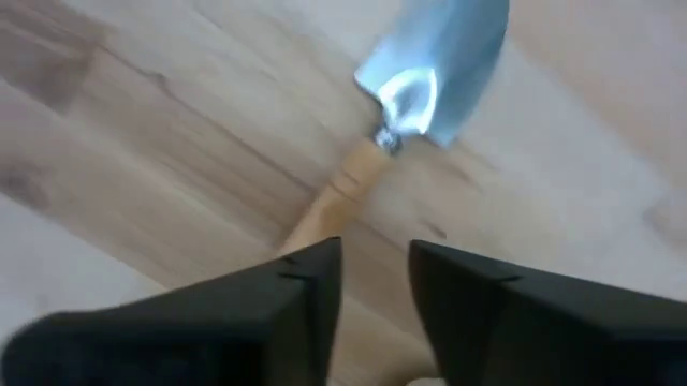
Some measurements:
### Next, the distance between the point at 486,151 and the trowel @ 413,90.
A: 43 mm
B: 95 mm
A: 43 mm

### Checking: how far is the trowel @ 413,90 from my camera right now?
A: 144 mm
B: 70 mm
A: 144 mm

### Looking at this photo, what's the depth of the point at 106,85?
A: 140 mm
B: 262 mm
A: 140 mm

